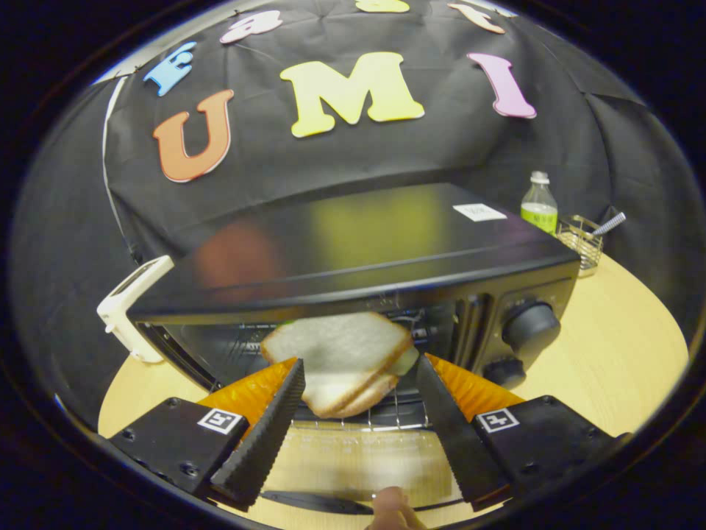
Subtracting the depth of the black toaster oven at (357, 249) from that of the plastic bottle at (539, 202) gives 4.5 inches.
Of the spot at (465, 415) and the spot at (232, 248), the lower depth value goes to the spot at (465, 415).
Measured in 3D, the distance from the plastic bottle at (539, 202) to the spot at (404, 129) is 15.3 inches.
The spot at (493, 239) is at a depth of 4.4 inches.
The estimated depth of the spot at (371, 343) from the camera is 6.4 inches.
The camera sees the spot at (404, 129) at a depth of 18.9 inches.
Between the spot at (267, 391) and the spot at (364, 214), the lens is nearest to the spot at (267, 391).
